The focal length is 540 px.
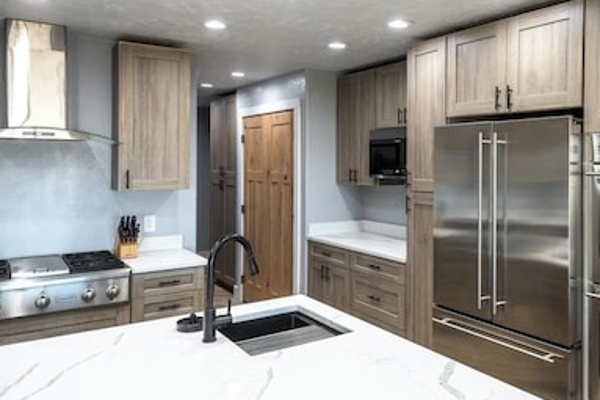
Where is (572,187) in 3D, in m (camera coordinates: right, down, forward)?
(1.31, -0.06, 2.43)

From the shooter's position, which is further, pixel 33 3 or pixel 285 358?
pixel 33 3

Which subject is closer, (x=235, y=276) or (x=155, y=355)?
(x=155, y=355)

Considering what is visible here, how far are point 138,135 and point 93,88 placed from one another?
514 mm

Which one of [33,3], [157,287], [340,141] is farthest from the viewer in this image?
[340,141]

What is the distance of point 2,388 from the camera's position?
1.70 metres

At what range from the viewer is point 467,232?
3.04 meters

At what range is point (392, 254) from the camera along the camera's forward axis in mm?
3848

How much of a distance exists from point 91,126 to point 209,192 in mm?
3899

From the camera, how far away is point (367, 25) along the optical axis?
3.21m

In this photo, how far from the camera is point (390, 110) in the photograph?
418 centimetres

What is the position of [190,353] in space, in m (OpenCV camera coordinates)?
(-0.35, 0.50, 1.90)

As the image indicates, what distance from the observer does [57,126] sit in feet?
11.5

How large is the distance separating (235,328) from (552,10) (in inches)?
84.2

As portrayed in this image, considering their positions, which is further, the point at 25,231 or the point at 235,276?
the point at 235,276

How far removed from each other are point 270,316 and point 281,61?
2690mm

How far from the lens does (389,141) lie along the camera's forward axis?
13.5 ft

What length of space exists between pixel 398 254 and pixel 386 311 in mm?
429

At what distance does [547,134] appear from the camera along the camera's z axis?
2.49 meters

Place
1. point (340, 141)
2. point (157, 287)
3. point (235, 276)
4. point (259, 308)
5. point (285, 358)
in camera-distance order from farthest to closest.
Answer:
1. point (235, 276)
2. point (340, 141)
3. point (157, 287)
4. point (259, 308)
5. point (285, 358)

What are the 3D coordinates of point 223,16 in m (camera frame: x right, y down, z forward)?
(-0.43, -1.06, 3.08)

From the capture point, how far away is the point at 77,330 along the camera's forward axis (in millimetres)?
3389

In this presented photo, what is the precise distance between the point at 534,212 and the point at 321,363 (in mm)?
1462
